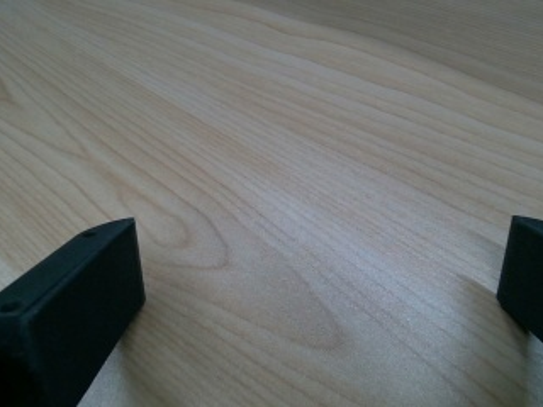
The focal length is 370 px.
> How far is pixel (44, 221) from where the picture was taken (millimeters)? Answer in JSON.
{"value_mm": 142}
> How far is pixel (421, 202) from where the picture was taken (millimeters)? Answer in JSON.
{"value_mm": 143}
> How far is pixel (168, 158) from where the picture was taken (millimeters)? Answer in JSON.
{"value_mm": 161}
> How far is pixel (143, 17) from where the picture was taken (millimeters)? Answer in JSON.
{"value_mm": 237}
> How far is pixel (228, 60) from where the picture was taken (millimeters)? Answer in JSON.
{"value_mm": 206}
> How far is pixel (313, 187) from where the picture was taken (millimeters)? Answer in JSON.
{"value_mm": 149}
